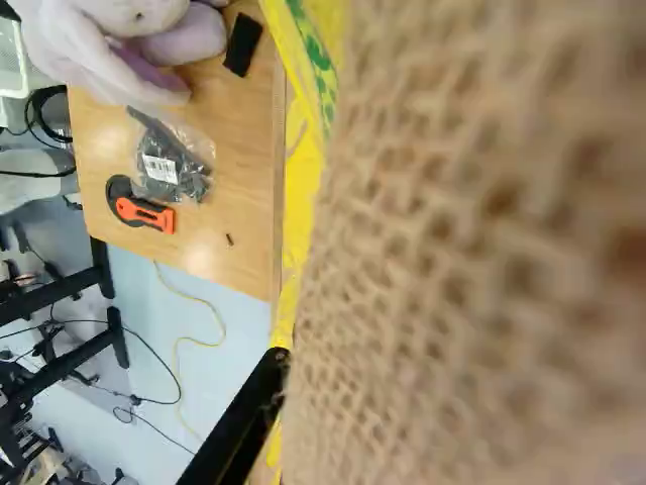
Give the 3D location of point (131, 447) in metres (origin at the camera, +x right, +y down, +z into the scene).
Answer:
(-1.866, 1.812, 2.173)

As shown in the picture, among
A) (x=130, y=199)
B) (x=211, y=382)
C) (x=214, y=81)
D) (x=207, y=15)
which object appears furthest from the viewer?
(x=211, y=382)

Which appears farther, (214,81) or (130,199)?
(130,199)

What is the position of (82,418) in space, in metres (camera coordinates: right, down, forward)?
(-2.427, 1.617, 2.241)

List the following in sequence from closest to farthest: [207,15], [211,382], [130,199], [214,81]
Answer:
1. [207,15]
2. [214,81]
3. [130,199]
4. [211,382]

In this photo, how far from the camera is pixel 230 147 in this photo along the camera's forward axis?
340mm

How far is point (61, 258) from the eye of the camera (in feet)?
4.934

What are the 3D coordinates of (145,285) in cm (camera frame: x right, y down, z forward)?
(-110.8, 19.8, 142.3)

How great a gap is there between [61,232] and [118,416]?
1672mm

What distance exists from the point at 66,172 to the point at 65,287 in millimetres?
1144

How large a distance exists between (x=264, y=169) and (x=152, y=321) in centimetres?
166.4

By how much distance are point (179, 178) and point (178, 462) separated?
9.246 ft

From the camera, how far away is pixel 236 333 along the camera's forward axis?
4.591 feet

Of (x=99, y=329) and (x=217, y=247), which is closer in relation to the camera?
(x=217, y=247)

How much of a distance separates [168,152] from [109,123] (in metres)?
0.137

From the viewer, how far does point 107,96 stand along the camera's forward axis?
241 mm

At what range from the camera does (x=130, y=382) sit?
180.5cm

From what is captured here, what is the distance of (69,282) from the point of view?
1270mm

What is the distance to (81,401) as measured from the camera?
6.959 feet

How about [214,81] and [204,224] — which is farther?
[204,224]

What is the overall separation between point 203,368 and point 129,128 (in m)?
1.607

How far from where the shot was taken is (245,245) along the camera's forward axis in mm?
395

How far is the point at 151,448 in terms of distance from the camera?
2.082m
